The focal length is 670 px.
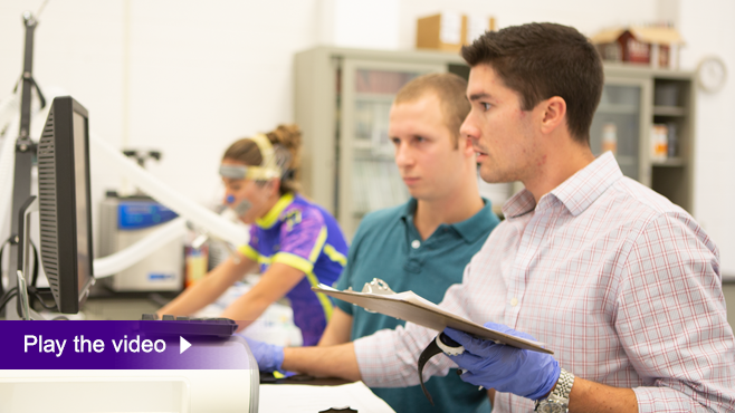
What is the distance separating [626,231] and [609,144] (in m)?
3.56

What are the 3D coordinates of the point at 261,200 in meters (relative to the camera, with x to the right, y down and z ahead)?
(-0.37, -0.02, 2.36)

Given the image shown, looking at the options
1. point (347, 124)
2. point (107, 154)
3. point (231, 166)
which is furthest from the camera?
point (347, 124)

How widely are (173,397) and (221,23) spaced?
338cm

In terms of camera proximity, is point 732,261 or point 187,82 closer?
point 187,82

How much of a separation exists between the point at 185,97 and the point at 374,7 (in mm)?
1208

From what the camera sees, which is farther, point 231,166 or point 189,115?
point 189,115

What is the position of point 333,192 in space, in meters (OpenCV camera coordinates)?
(-0.19, -0.08, 3.80)

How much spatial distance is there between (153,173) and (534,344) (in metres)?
3.27

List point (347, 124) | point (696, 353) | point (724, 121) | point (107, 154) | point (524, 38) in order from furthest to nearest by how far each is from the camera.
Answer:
point (724, 121), point (347, 124), point (107, 154), point (524, 38), point (696, 353)

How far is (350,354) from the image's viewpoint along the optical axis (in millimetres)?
1435

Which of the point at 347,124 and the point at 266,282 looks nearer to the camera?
the point at 266,282

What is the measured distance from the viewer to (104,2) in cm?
366

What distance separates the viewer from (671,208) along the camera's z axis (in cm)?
111

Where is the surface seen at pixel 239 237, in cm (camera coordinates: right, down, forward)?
(-45, 11, 235)

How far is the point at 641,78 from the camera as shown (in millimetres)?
4316

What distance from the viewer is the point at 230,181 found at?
7.95 feet

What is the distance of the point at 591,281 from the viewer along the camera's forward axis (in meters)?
1.13

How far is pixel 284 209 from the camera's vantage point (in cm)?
235

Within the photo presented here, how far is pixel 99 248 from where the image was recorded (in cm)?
327

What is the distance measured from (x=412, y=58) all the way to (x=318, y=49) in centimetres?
55

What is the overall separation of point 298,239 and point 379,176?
73.0 inches

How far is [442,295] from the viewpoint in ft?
5.23
